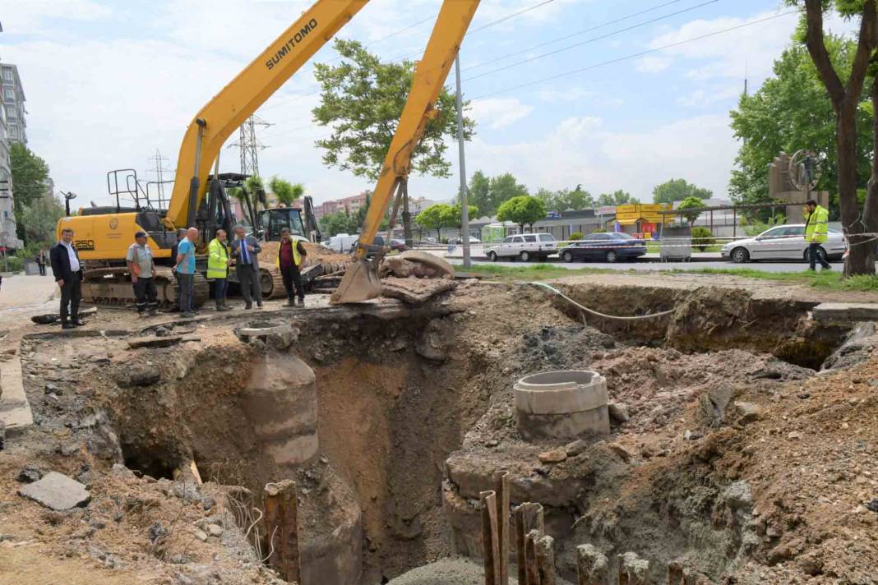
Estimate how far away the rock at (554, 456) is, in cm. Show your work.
Opposite edges: (539, 459), (566, 454)
True size ≈ 33.9 cm
Size in pixels = √((566 − 539)² + (459 − 454)²) = 27 px
Focal length ≈ 670 px
Depth = focal length × true size ÷ size in pixels = 670 × 33.9 ÷ 27 = 841.2 cm
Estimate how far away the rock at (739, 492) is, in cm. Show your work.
Opposite edges: (722, 494), (752, 494)
True size ≈ 25.8 cm
Size in pixels = 752 − 722 = 30 px
Depth = focal length × true size ÷ size in pixels = 670 × 25.8 ÷ 30 = 576.2 cm
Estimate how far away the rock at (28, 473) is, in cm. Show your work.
Opposite edges: (17, 474), (43, 474)
True size ≈ 19.6 cm
Size in pixels = 43 − 17 = 26 px
Depth = focal length × true size ÷ size in pixels = 670 × 19.6 ÷ 26 = 505.1 cm
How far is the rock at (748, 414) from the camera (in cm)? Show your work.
Opposite edges: (735, 410), (762, 410)
True size ≈ 26.6 cm
Size in pixels = 762 − 735 = 27 px
Depth = focal length × true size ÷ size in pixels = 670 × 26.6 ÷ 27 = 660.1 cm
